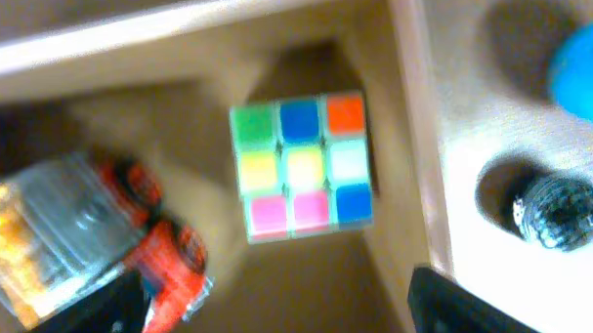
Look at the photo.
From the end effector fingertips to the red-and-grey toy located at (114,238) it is 82 millimeters.
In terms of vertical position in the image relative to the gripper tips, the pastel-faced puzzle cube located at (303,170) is further up.
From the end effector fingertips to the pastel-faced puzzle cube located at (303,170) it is 51 millimeters.
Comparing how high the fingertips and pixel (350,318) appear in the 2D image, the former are higher.
